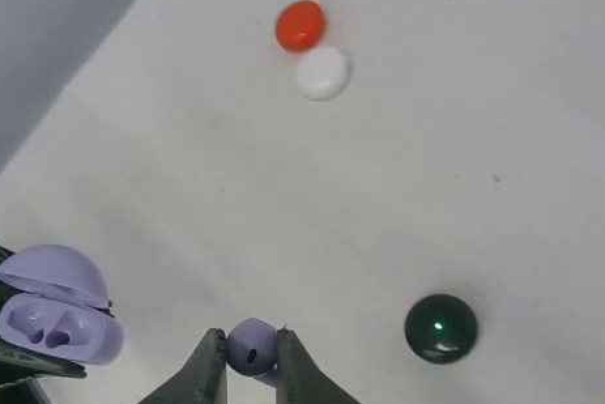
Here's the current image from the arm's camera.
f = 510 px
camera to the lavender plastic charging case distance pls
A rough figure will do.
19 cm

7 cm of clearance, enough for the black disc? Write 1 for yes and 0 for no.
1

